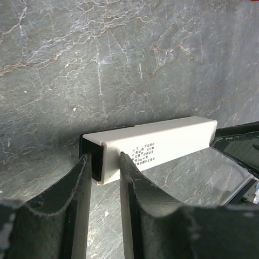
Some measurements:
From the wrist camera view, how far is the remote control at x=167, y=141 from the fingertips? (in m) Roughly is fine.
0.06 metres away.
